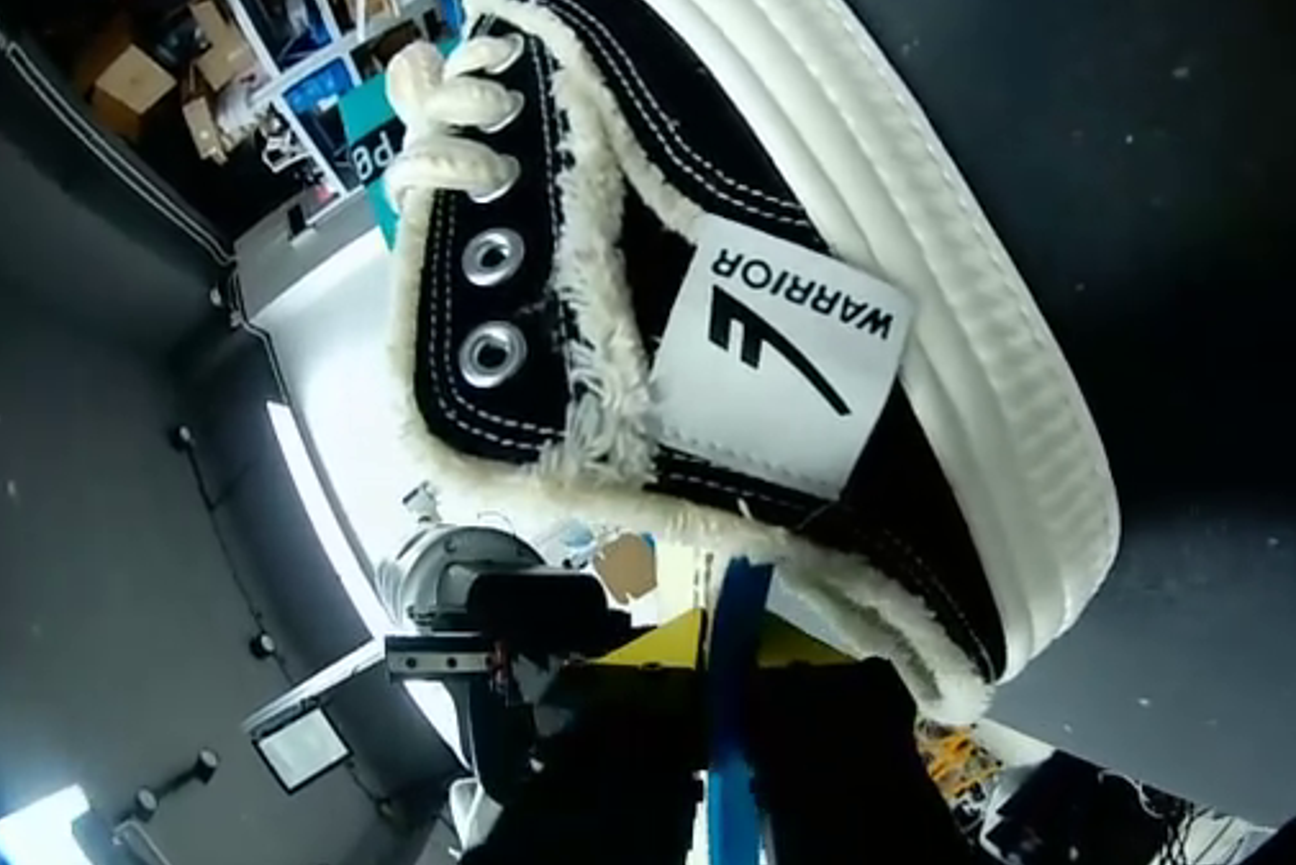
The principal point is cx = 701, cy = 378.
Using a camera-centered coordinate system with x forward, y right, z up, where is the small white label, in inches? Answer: (3.2, 0.4, 0.3)
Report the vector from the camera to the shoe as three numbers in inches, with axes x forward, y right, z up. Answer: (3.2, 0.0, 0.5)
